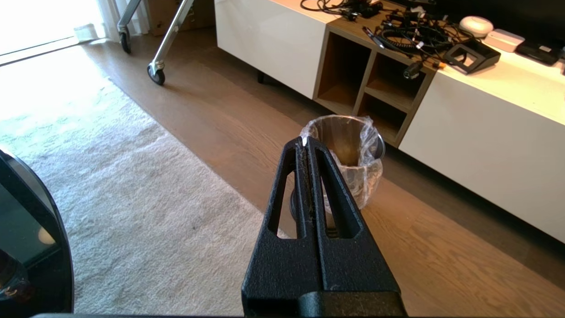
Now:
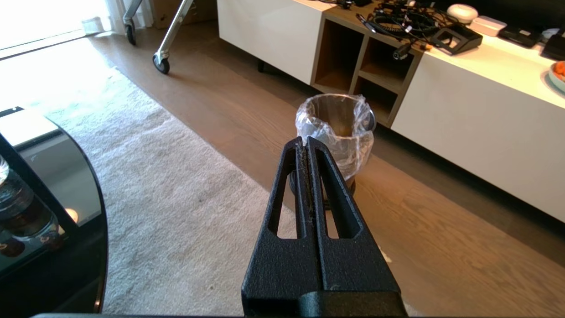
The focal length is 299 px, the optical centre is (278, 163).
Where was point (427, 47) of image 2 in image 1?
[440, 65]
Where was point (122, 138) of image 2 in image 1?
[113, 156]
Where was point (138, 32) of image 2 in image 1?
[133, 40]
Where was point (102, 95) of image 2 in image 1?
[93, 108]
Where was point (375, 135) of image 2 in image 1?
[381, 153]
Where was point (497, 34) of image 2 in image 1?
[515, 50]
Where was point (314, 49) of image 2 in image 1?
[317, 63]
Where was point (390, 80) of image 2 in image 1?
[398, 97]
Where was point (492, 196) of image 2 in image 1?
[507, 223]
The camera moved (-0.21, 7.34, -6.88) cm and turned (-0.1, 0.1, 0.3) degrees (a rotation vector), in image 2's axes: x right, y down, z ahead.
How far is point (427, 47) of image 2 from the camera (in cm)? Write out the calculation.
In image 1: (440, 65)
Lens distortion: small
Corrected for the turn = (440, 65) rotated by (0.1, -0.1, -0.3) degrees = (439, 64)
Shift in y = 64 - 47 = 17 px
Pixels from centre = 64 - 163 = -99 px
Depth = (focal length × move down - pixels from centre × move ahead) / shift = (299 × 7.34 - (-99) × (-6.88)) / 17 = (2194.66 - 681.12) / 17 = 1513.54 / 17 = 89.0 cm
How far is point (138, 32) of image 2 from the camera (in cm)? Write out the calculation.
In image 1: (133, 40)
Lens distortion: small
Corrected for the turn = (133, 40) rotated by (0.1, -0.1, -0.3) degrees = (132, 40)
Shift in y = 40 - 32 = 8 px, too small to triangulate
Depth by eye ≈ 175.6 cm
